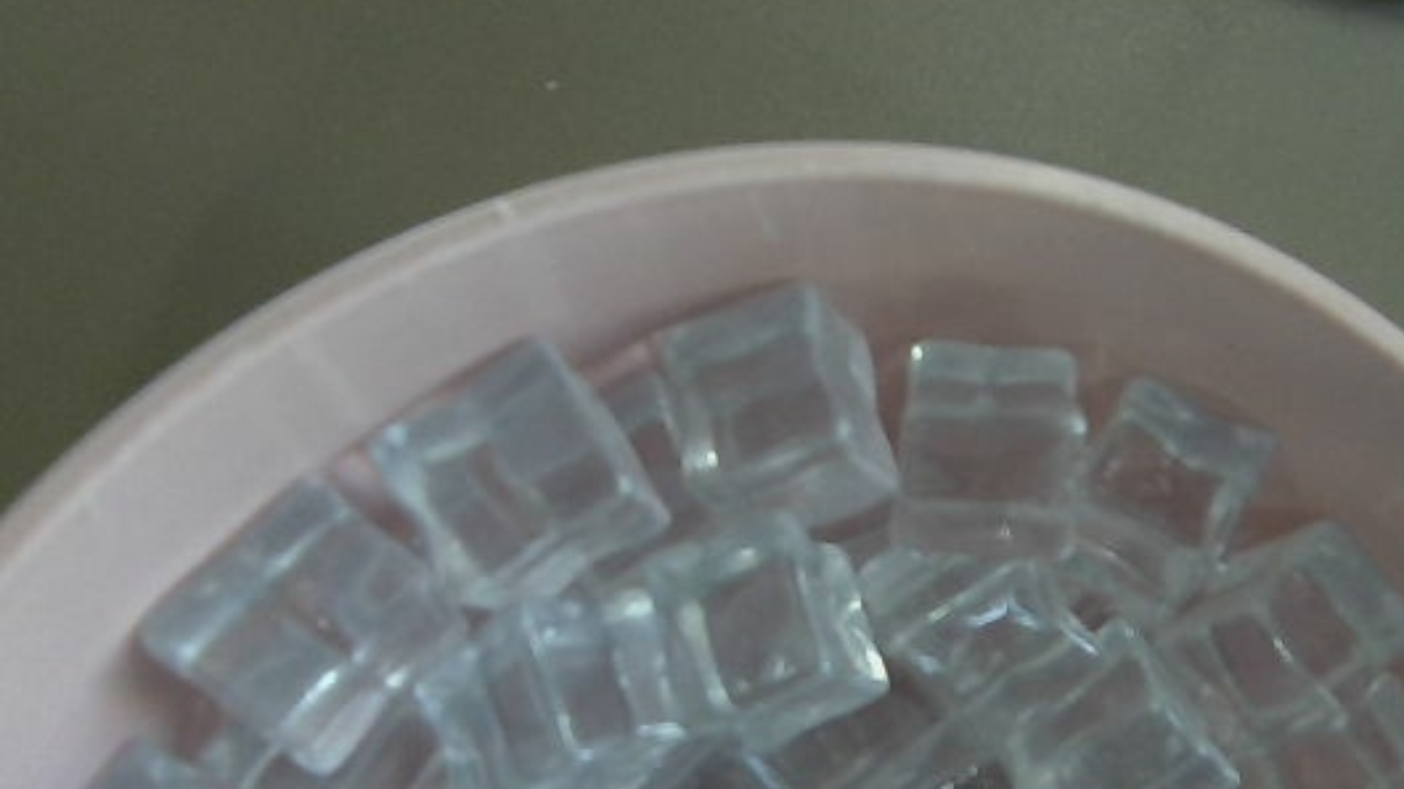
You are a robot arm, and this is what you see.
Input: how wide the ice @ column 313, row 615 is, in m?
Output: It measures about 0.025 meters.
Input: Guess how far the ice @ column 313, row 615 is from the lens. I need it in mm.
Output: 135 millimeters or so.
